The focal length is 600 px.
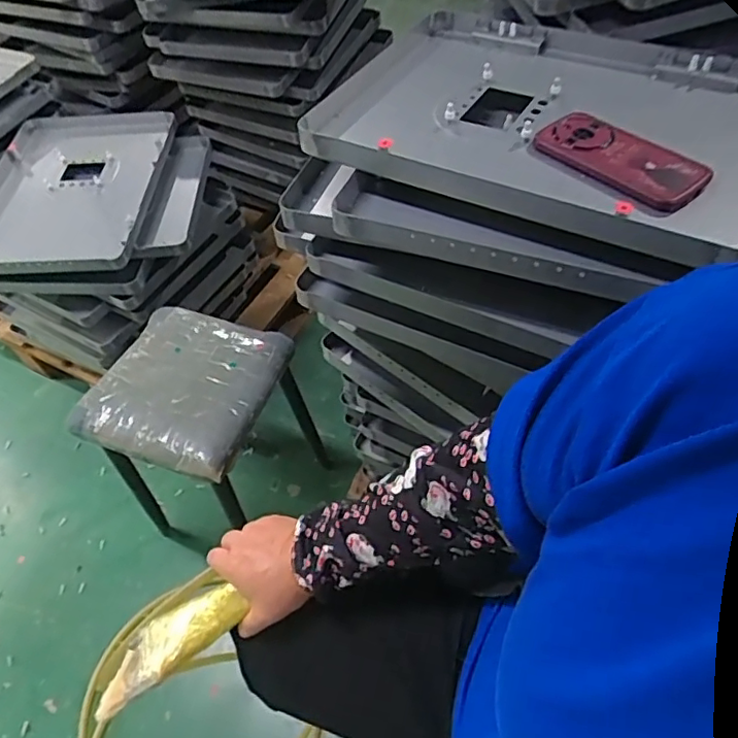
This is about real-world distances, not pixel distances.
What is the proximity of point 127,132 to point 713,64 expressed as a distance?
114.1 centimetres

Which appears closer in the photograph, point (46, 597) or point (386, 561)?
point (386, 561)

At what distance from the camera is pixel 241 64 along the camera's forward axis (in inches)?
53.45

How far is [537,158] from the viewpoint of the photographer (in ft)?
2.040

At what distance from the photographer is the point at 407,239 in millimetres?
583

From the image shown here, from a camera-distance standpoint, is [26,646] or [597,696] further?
[26,646]

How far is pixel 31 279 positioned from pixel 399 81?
790 millimetres

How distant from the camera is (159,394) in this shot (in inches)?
36.32

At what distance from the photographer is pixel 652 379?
23.6 cm

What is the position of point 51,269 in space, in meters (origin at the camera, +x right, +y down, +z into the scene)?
(-0.585, -0.183, 1.096)

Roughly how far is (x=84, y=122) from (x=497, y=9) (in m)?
0.937

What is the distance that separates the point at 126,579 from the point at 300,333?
63.5cm

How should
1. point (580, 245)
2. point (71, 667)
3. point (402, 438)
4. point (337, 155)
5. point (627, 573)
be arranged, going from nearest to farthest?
point (627, 573), point (580, 245), point (337, 155), point (402, 438), point (71, 667)

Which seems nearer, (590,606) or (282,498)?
(590,606)

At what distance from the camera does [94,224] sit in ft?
3.963

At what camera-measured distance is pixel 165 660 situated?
54.2 cm

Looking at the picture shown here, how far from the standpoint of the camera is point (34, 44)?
1.593 m

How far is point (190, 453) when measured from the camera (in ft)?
2.831

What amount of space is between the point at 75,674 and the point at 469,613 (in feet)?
3.064

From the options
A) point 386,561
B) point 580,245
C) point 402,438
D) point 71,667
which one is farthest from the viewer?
point 71,667

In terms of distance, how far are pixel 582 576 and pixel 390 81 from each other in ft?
2.114

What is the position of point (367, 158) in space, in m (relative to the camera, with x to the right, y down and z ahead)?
(-0.002, -0.218, 0.616)

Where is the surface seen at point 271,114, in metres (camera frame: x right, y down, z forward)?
(-0.228, -0.595, 1.395)
